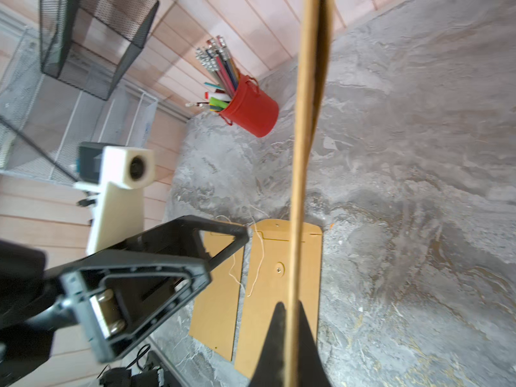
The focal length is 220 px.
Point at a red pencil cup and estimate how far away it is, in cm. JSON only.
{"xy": [252, 110], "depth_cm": 45.8}
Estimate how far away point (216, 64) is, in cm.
39.2
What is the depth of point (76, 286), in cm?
14.3
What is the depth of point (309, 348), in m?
0.067
